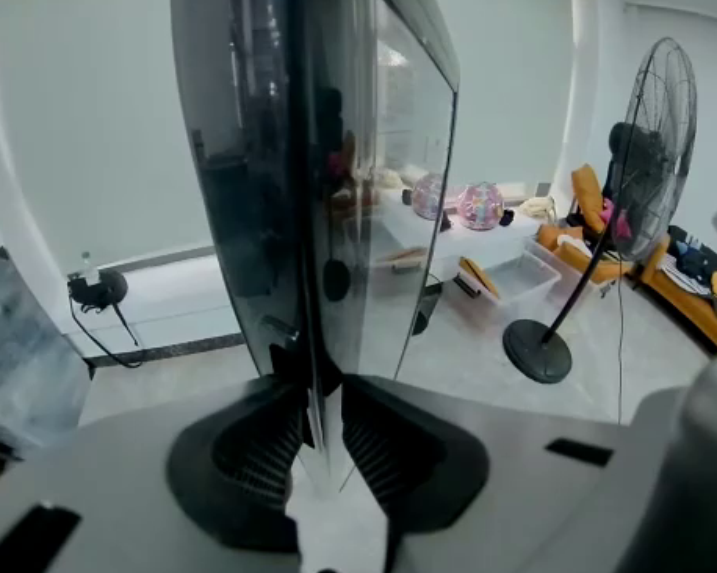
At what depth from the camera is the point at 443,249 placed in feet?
4.015

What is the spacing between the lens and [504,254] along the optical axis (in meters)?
1.506

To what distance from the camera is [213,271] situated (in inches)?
37.86

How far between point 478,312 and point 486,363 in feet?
0.912

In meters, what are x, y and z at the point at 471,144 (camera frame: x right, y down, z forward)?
(0.672, -0.787, 1.163)

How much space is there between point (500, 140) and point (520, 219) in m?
0.591

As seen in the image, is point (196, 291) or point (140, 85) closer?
point (140, 85)

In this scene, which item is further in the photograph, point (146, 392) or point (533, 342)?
point (533, 342)

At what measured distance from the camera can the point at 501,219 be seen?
1393 mm

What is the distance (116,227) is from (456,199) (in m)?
1.795

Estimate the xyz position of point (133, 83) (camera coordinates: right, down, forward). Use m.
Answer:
(-0.755, -0.694, 0.409)

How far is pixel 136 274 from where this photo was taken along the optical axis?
88.0 cm

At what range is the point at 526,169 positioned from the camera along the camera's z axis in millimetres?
1487

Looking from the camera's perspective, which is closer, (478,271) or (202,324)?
(202,324)

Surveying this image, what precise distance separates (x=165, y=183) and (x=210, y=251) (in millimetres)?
404

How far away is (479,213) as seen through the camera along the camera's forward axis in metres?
1.265

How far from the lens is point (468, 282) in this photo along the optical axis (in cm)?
116.9
